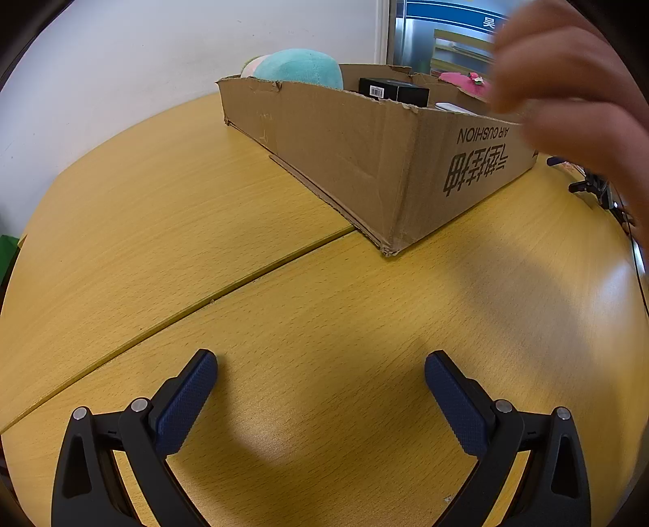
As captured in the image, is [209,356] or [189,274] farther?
[189,274]

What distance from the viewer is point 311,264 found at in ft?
0.53

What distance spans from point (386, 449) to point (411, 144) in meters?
0.14

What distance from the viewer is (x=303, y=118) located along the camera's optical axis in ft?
0.53

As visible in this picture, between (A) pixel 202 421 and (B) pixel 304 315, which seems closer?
(A) pixel 202 421

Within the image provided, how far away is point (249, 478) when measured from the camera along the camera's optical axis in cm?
8.7

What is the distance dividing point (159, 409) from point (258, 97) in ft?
0.87

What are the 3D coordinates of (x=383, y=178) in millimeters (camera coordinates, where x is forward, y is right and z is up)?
(128, 35, 57)

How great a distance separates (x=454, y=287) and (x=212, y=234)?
18.2cm

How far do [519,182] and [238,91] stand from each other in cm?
40.0

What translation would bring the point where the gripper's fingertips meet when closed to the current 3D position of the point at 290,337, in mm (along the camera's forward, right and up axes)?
(2, -17, 4)

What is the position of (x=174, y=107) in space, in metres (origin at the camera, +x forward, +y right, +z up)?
(0.545, -0.466, 0.547)

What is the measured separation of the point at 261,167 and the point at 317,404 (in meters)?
0.23

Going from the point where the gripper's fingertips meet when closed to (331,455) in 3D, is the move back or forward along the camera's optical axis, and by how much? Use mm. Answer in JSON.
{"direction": "back", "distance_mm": 35}

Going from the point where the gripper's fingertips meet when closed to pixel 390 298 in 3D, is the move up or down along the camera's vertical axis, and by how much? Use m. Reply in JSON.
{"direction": "up", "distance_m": 0.024}

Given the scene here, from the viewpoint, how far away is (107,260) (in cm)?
16.6

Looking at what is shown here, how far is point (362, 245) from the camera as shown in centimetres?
17.2

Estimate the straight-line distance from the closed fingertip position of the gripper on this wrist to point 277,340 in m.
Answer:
0.02

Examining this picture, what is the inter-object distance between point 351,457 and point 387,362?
0.175 ft

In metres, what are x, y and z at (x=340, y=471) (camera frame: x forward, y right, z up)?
(0.091, 0.009, -0.090)

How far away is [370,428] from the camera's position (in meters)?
0.10

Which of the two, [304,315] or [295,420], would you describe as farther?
[304,315]

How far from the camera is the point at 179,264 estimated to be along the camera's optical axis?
162mm

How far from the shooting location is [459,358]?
12.3cm

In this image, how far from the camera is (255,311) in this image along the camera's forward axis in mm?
141

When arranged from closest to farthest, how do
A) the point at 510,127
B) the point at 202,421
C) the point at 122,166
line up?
1. the point at 202,421
2. the point at 510,127
3. the point at 122,166

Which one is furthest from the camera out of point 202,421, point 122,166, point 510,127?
point 122,166
